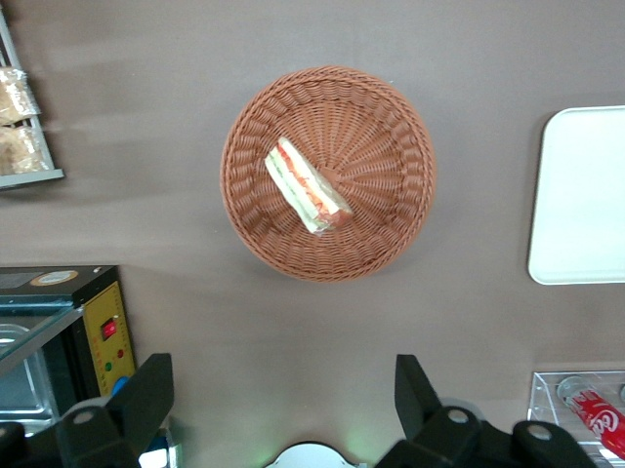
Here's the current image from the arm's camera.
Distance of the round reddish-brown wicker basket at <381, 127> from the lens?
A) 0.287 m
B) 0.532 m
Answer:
B) 0.532 m
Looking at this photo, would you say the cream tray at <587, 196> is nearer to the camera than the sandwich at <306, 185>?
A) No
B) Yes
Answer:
A) No
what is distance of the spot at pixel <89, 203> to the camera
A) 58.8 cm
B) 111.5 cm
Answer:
A) 58.8 cm
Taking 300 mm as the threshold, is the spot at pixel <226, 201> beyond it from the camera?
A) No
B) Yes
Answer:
B) Yes
